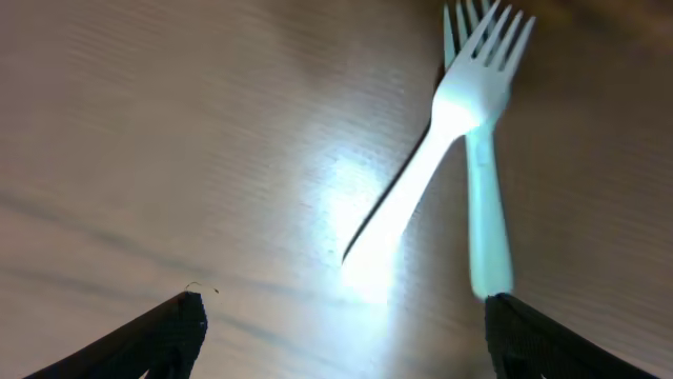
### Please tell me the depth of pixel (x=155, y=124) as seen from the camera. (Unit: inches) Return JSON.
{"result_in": 7.4}

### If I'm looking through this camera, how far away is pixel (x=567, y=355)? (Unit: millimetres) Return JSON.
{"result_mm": 61}

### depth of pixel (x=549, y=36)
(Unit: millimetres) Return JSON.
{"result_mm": 146}

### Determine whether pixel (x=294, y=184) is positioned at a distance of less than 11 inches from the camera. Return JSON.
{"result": true}

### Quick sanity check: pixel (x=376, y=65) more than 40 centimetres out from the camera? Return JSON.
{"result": false}

